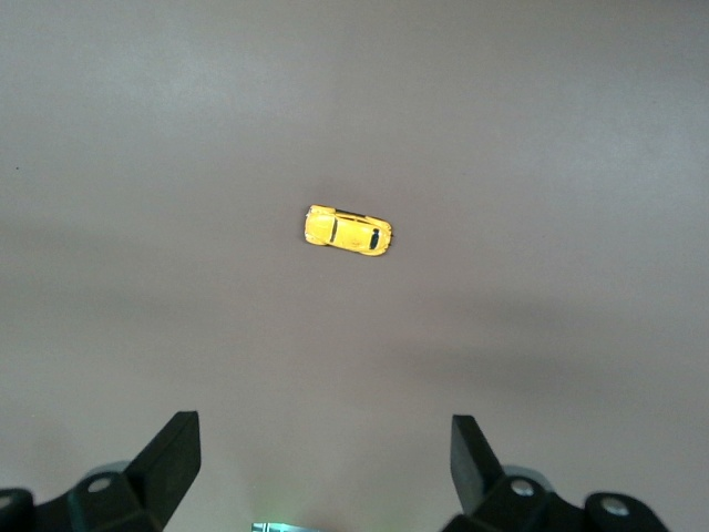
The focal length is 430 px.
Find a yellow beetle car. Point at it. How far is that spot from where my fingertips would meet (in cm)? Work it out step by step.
Where the fingertips would meet: at (329, 423), depth ≈ 16.4 cm
Yellow beetle car: at (350, 232), depth ≈ 51.1 cm
Ahead = object depth - fingertip depth = 51.1 - 16.4 = 34.7 cm
Right of the fingertips ≈ 0.3 cm
Down from the fingertips ≈ -10.2 cm
Distance = sqrt(ahead^2 + right^2 + down^2) = sqrt(34.7^2 + 0.3^2 + (-10.2)^2) = 36.2 cm
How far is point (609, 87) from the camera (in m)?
0.502
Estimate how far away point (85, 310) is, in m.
0.578
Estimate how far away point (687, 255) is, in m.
0.541
